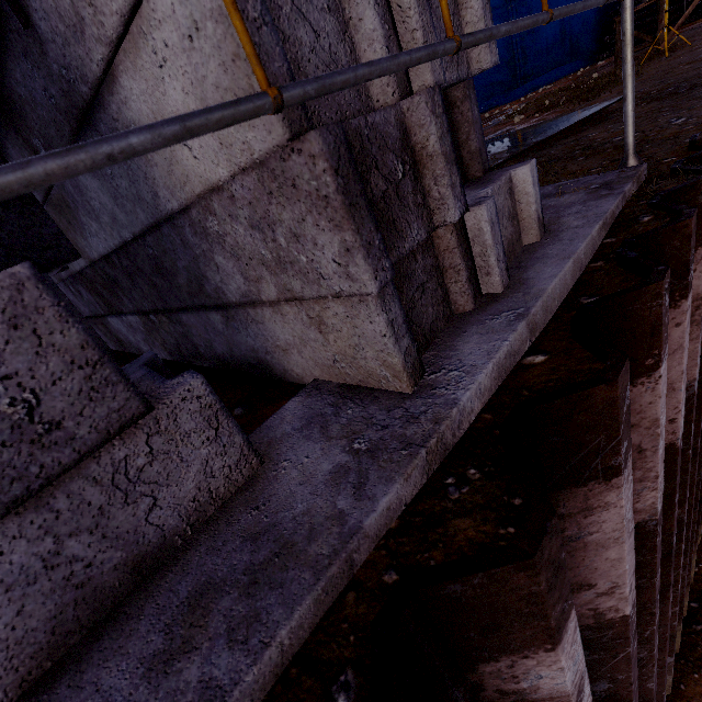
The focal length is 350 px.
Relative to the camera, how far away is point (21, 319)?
0.66 meters

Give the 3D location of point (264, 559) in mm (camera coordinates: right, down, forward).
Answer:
(-188, 456, 767)

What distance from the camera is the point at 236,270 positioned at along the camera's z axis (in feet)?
4.01

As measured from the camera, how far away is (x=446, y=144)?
1080 mm

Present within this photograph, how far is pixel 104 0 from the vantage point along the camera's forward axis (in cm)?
81

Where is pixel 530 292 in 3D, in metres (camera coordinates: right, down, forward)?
(0.65, -0.21, 1.27)

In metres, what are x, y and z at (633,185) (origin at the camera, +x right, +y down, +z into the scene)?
(1.45, -0.84, 1.80)

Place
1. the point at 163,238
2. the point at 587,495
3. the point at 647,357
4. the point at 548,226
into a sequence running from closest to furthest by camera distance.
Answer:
the point at 587,495 → the point at 647,357 → the point at 163,238 → the point at 548,226

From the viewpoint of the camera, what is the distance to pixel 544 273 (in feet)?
4.39

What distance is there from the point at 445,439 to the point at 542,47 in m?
20.8

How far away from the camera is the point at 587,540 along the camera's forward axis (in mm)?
1148

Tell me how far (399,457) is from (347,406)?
306mm

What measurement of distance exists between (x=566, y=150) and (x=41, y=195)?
12.9 ft

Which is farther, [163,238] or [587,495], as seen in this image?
[163,238]

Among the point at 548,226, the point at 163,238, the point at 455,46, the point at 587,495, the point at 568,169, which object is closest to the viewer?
the point at 455,46

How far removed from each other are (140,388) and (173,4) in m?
0.90

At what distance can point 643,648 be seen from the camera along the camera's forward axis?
7.50 ft

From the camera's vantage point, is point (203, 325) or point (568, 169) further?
point (568, 169)

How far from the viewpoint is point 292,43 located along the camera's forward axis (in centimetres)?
84

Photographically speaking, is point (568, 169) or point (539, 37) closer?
point (568, 169)

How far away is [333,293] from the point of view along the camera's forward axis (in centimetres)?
98

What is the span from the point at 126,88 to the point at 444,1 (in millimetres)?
883

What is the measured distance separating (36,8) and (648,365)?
2.19m
